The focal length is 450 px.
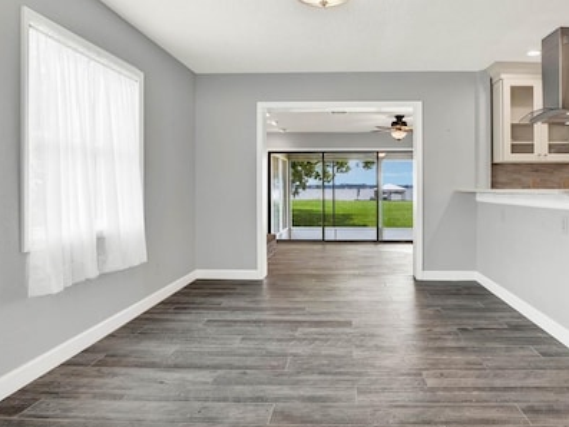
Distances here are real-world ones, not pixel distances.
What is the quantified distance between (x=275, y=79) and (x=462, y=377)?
4.13 m

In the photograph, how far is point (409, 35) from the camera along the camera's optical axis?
4.06 m

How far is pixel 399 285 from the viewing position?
519 centimetres

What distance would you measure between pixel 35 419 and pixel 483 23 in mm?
4191

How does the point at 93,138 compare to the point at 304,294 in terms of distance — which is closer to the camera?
the point at 93,138

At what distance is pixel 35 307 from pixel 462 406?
250 centimetres

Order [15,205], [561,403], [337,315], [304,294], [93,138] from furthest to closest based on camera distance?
[304,294] > [337,315] > [93,138] > [15,205] > [561,403]

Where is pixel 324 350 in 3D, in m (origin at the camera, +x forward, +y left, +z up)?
(3.13, -0.29, -0.95)

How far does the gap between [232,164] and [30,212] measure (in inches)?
122

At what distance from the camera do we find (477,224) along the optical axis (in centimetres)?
520

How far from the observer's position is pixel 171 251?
5.02m

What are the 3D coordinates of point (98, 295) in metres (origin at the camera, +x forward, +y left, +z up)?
(3.57, 1.37, -0.61)

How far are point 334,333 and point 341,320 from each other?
37 cm

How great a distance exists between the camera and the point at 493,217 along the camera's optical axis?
15.2 feet

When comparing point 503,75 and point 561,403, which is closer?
point 561,403

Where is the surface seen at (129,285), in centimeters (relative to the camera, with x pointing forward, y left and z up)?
(407, 131, -62)

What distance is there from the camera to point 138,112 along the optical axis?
4064 mm

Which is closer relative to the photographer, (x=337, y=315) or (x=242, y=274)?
(x=337, y=315)

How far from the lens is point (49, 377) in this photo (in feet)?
9.48

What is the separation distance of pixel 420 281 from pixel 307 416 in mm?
3496

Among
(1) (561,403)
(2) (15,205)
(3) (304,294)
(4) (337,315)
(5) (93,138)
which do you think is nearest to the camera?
(1) (561,403)

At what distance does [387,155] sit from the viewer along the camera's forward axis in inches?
393

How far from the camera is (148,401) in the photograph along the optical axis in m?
2.50
